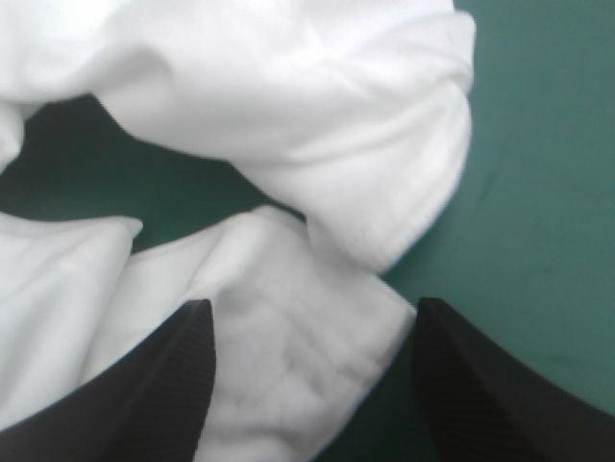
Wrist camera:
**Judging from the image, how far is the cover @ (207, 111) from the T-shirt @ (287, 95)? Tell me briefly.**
About 0.018 metres.

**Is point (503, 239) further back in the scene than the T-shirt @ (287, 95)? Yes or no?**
Yes.

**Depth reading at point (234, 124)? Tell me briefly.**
Roughly 0.108 metres.

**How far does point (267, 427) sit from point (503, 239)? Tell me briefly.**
Somewhere around 0.079 metres.

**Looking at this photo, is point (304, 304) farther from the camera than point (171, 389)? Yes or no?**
Yes.

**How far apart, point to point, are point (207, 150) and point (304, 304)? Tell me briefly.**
About 0.048 metres apart.

